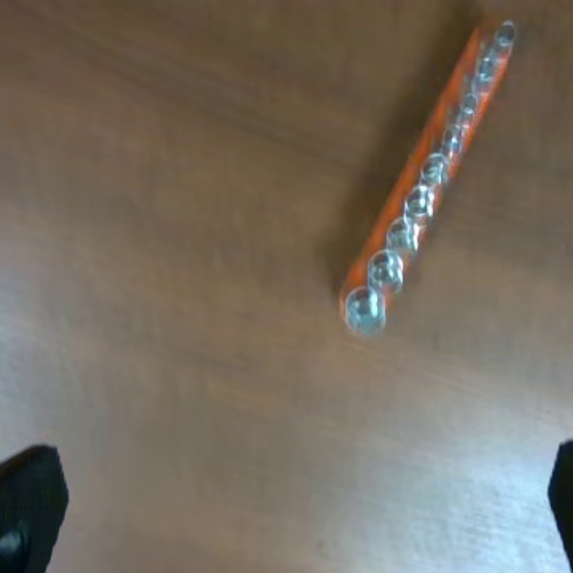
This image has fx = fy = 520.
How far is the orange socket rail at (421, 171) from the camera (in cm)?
20.3
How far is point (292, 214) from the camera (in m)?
0.209
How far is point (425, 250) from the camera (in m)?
0.215
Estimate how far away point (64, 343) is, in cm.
21.7
